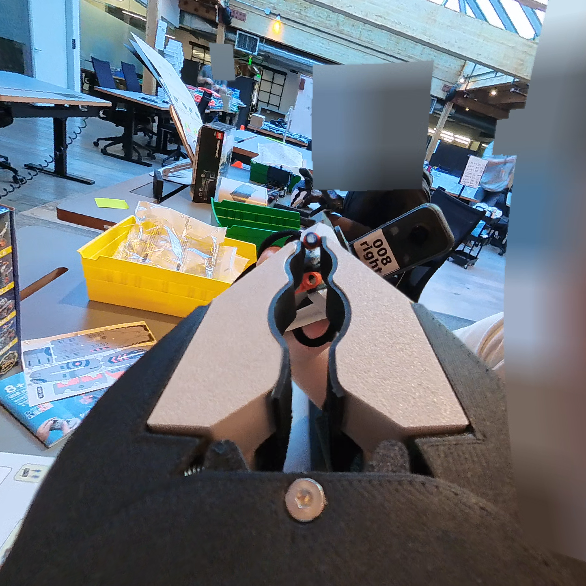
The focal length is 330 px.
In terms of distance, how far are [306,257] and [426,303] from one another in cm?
281.2

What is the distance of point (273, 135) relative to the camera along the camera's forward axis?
3.704 meters

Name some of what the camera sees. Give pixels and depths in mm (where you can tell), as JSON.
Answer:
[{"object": "sticker sheet", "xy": [85, 350], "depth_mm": 521}, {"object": "green bin", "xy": [258, 219]}, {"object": "yellow bin", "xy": [128, 283], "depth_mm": 604}, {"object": "small blue pin", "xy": [310, 240]}, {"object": "orange beam", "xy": [310, 281]}]

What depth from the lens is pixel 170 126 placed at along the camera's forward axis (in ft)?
14.349

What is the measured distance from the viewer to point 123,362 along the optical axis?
20.36 inches

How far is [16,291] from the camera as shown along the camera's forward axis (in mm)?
425

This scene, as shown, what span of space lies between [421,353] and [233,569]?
0.181 feet

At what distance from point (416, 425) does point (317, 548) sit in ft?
0.093

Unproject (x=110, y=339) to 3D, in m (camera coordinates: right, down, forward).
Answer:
(-0.287, 0.072, 0.553)

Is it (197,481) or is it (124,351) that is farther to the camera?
(124,351)

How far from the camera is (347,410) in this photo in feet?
0.234

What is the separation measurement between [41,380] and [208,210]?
80.7 centimetres

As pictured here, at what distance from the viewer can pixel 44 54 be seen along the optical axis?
4966 millimetres

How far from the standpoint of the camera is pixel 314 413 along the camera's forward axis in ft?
1.670

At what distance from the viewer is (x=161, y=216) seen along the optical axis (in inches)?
27.74

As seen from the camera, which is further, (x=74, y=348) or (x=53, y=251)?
(x=53, y=251)

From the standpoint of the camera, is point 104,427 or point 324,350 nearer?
point 104,427

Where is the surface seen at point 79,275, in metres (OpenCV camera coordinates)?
(-0.419, -0.038, 0.683)
